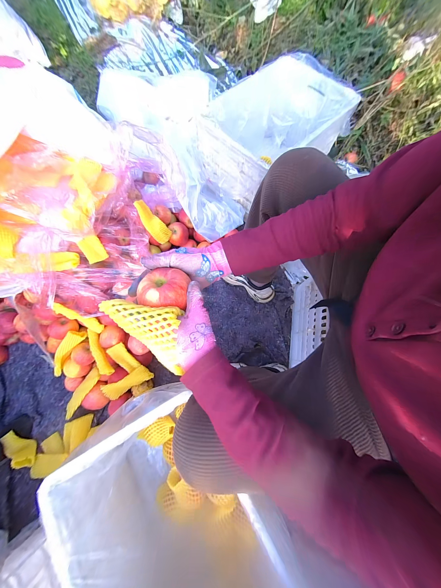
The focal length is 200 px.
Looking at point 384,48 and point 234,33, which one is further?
point 234,33

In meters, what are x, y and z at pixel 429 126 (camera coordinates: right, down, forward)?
(0.871, -0.701, 0.824)

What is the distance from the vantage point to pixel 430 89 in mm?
892

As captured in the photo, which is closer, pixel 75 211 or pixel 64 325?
pixel 75 211

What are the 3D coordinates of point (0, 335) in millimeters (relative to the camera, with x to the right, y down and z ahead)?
(-779, 146, 698)

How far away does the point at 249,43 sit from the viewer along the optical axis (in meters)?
1.02

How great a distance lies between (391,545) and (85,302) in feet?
2.23

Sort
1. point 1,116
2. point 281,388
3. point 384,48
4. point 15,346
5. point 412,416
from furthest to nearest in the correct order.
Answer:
point 384,48 → point 15,346 → point 1,116 → point 281,388 → point 412,416

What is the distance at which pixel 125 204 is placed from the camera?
2.003ft

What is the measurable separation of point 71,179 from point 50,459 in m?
0.84

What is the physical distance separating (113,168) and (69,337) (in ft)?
1.64

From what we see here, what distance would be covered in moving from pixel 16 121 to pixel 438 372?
84.7 cm

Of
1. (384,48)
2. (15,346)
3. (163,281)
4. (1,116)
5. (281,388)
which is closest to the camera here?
(163,281)

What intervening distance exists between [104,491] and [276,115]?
1.33 metres

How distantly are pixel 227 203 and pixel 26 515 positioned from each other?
124.9 centimetres

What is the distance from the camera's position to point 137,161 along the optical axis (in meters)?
0.56

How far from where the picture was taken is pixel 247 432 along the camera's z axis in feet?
0.73

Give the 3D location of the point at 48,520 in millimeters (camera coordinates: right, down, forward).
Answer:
(-315, 415, 361)

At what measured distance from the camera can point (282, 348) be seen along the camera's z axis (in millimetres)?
718

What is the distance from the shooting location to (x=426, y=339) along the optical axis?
150 millimetres

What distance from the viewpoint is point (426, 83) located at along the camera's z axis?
2.881 feet

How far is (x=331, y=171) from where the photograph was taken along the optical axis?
0.36 m

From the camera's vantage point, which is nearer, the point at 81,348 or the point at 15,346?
the point at 81,348
